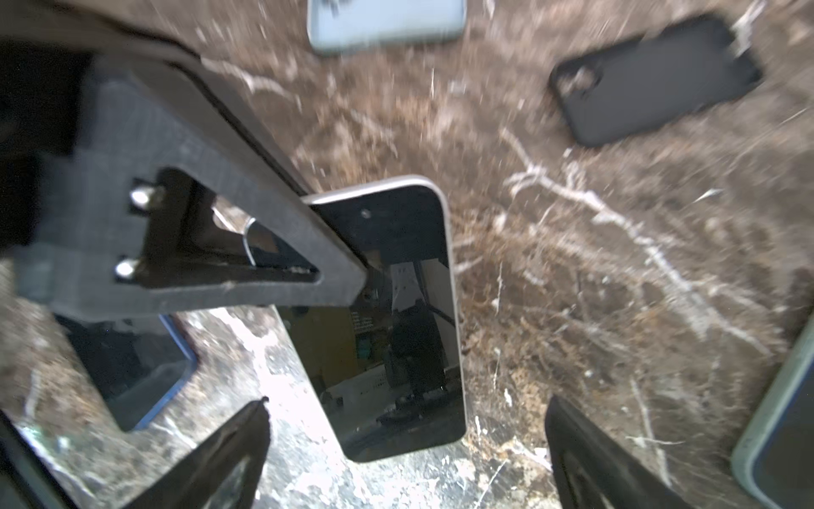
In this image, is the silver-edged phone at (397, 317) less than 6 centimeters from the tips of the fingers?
yes
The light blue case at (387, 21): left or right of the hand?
left
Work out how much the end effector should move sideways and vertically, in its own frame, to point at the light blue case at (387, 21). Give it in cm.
1.5 centimeters to the left; 14.9 centimeters up
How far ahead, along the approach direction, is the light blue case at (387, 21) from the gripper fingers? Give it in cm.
27.1 centimeters
